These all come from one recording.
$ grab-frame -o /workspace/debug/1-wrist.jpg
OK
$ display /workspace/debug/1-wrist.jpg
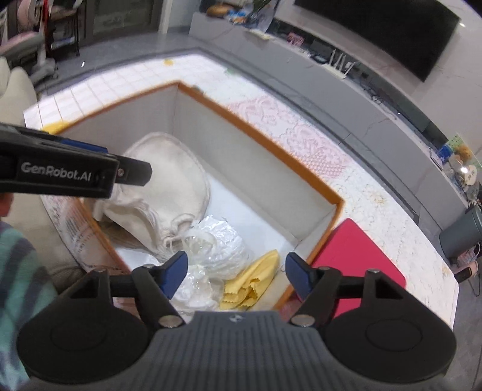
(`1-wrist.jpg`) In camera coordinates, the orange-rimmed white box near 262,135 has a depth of 10.3 inches.
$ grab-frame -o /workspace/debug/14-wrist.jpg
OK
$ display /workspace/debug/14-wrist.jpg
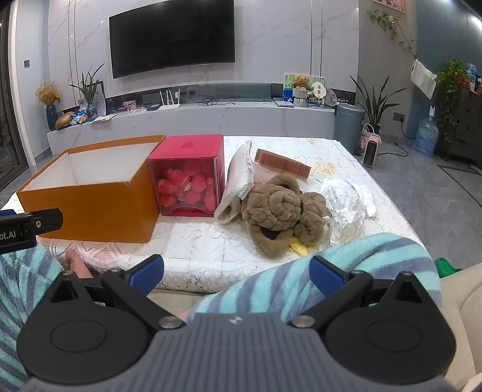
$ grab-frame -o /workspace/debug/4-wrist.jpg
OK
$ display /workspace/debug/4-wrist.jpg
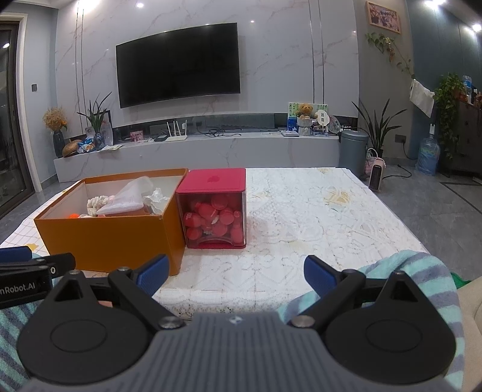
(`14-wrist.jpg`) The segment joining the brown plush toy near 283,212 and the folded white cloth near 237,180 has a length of 3.2 inches.
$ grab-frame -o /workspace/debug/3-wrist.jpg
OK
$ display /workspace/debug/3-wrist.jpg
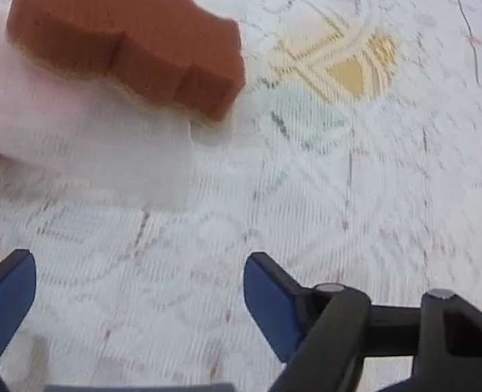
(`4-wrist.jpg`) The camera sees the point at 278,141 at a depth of 71.3 inches.
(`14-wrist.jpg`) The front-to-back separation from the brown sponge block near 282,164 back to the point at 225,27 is 38.2 inches.
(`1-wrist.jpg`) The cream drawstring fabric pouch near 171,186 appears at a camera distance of 10.7 inches.
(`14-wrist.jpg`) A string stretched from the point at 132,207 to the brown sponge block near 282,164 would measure 11.9 inches.
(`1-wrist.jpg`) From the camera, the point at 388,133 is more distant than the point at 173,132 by 34.6 inches.
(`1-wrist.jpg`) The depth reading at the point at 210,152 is 13.4 inches.
